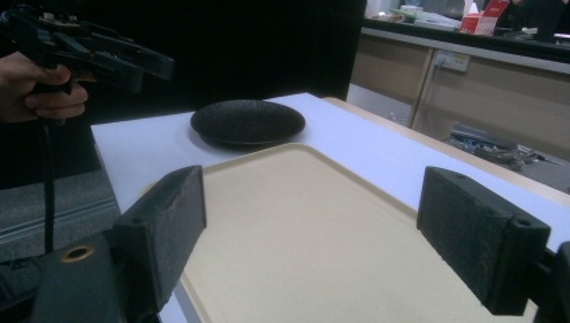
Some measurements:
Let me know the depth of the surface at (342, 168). 43.3 centimeters
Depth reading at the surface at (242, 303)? 25.0 centimeters
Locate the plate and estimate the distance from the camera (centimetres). (248, 121), 57.7 centimeters
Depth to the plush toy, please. The camera can't see the plush toy from here.
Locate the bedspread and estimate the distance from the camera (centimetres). I can't spot any bedspread.
